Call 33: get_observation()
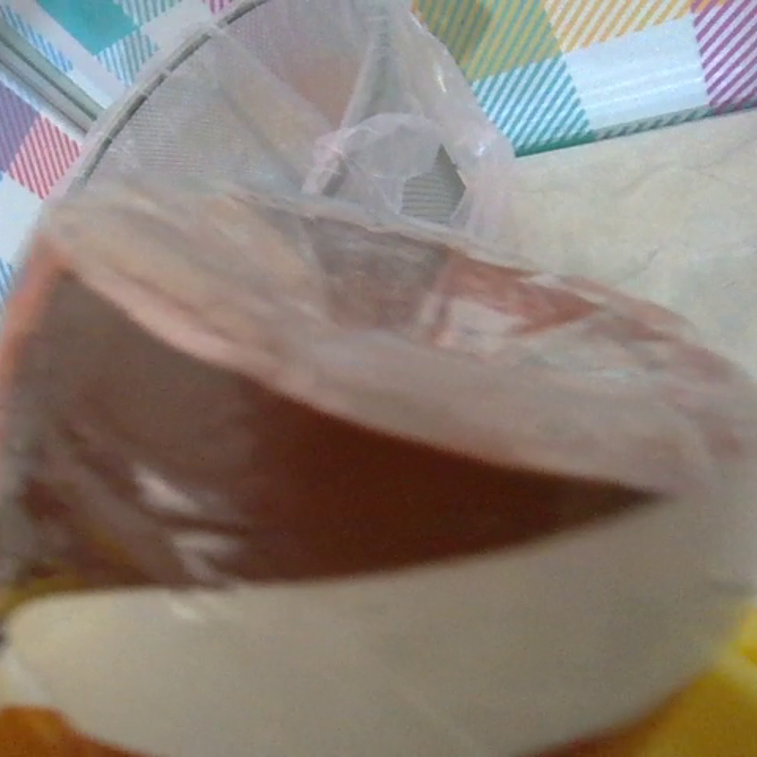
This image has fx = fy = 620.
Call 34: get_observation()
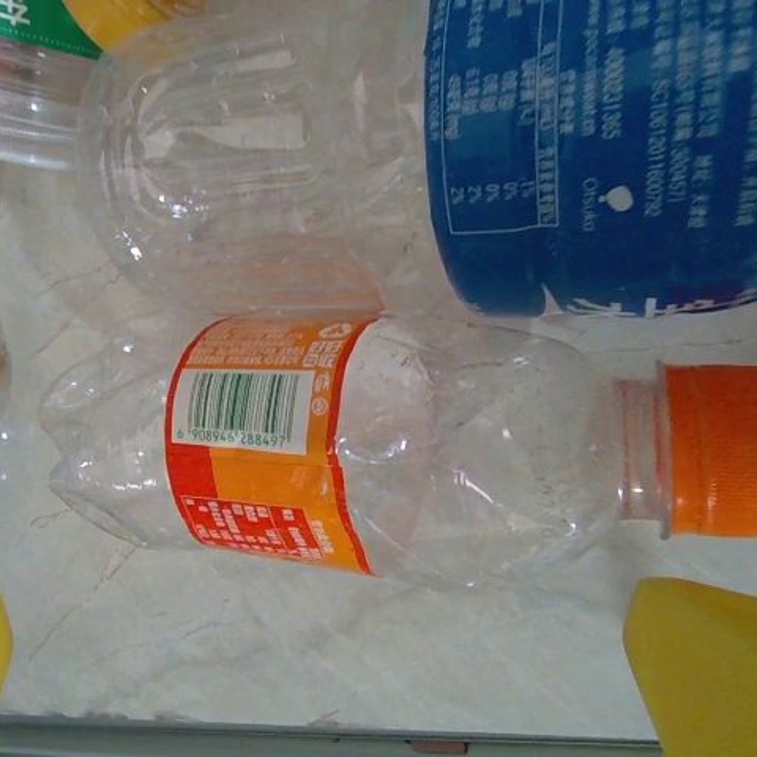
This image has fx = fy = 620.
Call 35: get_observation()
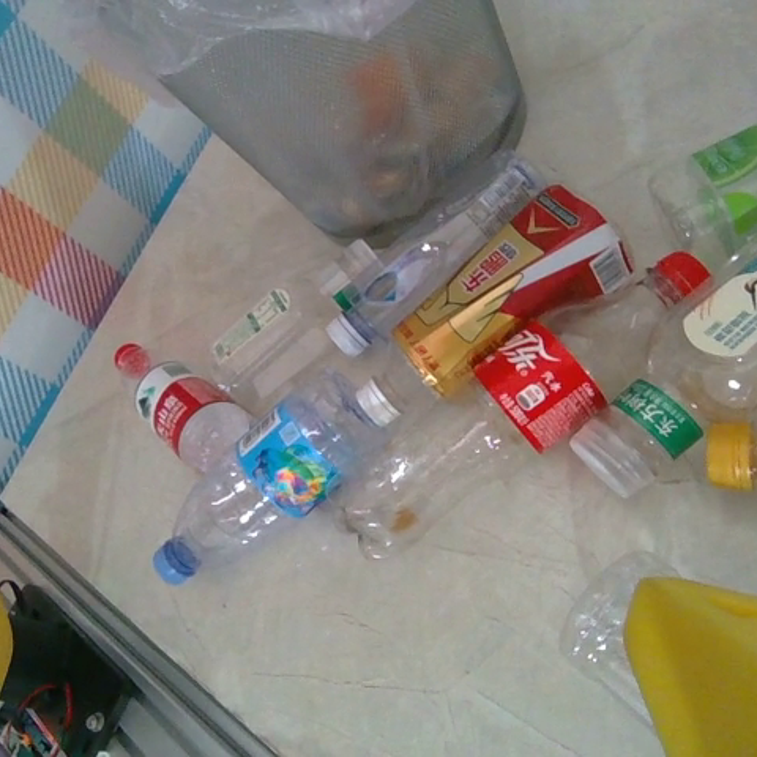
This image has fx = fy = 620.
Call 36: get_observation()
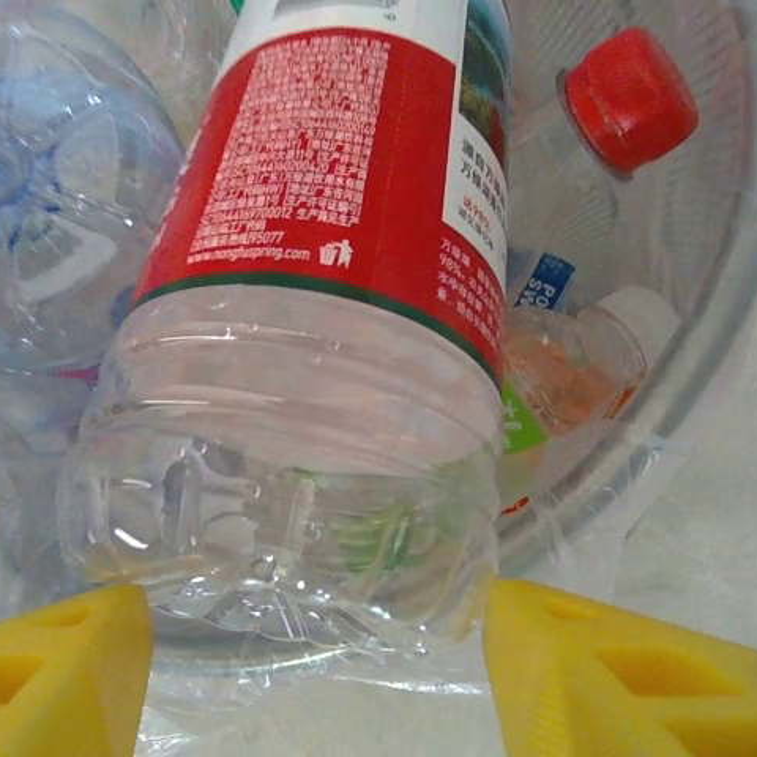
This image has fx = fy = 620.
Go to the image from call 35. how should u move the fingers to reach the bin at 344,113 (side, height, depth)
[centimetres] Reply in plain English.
It needs 2.3 centimeters right, 5.1 centimeters up and 38.2 centimeters forward.

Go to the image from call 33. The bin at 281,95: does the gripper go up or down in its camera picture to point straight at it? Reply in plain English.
Looks like up.

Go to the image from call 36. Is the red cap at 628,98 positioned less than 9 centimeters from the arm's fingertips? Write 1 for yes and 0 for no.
0

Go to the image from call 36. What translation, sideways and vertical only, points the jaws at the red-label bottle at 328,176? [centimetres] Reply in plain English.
Move 0.2 centimeters right and 5.7 centimeters up.

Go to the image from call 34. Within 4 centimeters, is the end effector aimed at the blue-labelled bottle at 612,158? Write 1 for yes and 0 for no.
0

